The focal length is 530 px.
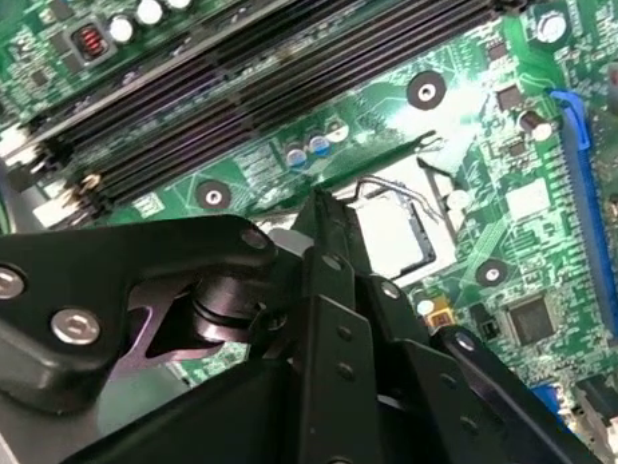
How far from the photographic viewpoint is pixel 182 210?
0.179 metres

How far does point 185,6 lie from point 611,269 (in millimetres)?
163

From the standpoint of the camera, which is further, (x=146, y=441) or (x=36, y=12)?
(x=36, y=12)

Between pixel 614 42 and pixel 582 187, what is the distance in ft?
0.145

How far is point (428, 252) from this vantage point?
189 mm

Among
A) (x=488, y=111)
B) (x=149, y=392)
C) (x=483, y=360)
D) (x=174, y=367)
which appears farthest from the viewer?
(x=174, y=367)

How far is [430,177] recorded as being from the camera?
0.583 ft

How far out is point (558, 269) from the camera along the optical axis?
0.202 m

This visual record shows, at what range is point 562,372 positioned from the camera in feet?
0.748

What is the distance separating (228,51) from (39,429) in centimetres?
11.3

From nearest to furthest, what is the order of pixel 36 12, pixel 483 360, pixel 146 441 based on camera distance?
pixel 146 441
pixel 483 360
pixel 36 12

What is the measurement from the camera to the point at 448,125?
172 millimetres

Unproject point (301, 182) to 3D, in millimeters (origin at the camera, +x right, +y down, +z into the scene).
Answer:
(-3, -16, 177)

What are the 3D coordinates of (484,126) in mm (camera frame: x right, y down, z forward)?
(56, -34, 173)

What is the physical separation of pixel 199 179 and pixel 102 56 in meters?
0.047

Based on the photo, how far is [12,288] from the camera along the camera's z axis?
7.1cm

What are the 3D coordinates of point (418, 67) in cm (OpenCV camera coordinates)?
(3.3, -4.9, 16.3)

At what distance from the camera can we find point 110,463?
5.8 centimetres

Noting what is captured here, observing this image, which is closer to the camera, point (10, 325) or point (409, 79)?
point (10, 325)

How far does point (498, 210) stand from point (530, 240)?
0.062 ft

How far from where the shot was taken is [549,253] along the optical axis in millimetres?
199

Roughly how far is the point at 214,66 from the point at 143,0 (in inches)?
0.98

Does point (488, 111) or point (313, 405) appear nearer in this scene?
point (313, 405)
